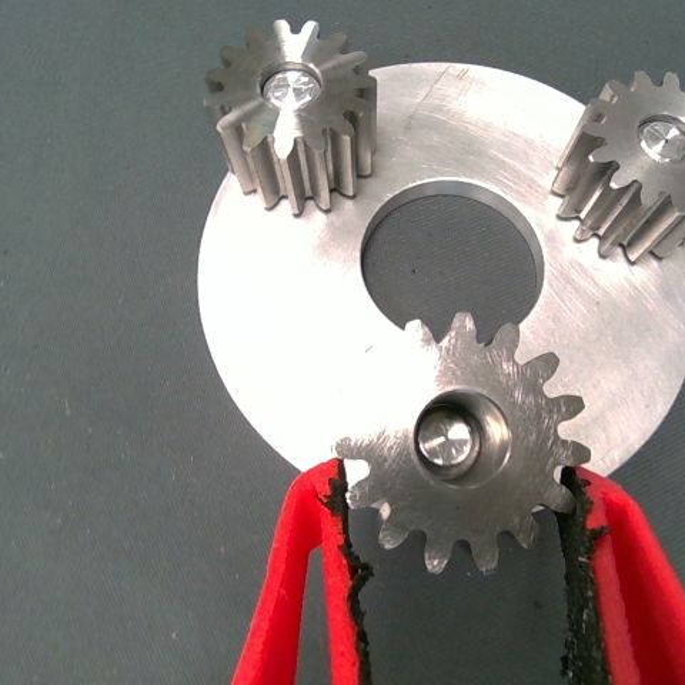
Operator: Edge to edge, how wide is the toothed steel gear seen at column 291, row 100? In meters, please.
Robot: 0.038 meters.
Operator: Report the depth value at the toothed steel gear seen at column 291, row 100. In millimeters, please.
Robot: 125 millimeters.
